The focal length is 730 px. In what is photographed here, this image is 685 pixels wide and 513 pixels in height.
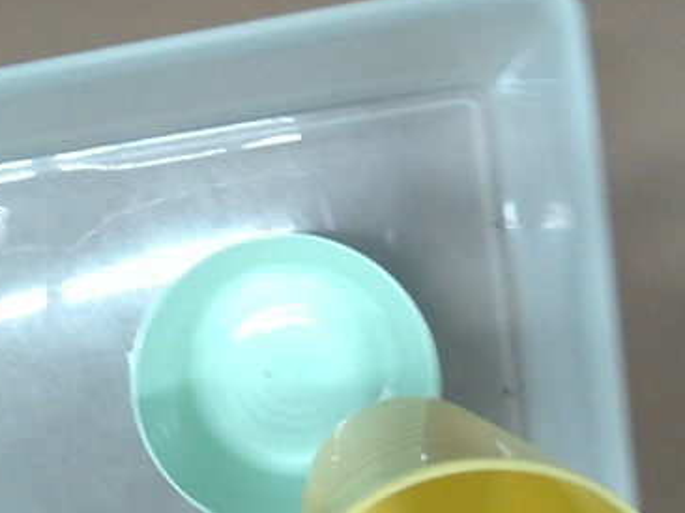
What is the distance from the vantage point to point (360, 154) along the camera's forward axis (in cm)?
31.9

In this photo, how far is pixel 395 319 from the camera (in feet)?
1.03

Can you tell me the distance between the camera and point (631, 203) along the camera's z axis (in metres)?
0.32

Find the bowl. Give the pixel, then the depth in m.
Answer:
(274, 366), 0.322 m

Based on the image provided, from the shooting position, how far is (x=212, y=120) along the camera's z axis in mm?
313

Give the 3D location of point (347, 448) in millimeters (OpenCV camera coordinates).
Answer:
(1, 50, 184)

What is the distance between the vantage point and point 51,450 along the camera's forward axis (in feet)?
1.07

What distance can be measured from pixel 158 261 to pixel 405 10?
0.16 meters

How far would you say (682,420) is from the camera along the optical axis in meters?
0.32

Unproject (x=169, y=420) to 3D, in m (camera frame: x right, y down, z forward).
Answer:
(-0.076, 0.072, 0.313)

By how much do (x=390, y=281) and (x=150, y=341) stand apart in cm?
11.1

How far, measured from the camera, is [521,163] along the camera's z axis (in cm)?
30.1

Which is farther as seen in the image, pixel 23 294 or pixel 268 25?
pixel 23 294

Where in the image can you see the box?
(203, 47)

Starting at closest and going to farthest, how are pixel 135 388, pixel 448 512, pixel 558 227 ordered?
pixel 448 512 → pixel 558 227 → pixel 135 388

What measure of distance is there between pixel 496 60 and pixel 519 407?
14.7 cm

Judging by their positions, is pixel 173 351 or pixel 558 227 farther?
pixel 173 351

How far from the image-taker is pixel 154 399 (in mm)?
313

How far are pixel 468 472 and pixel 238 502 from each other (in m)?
0.14
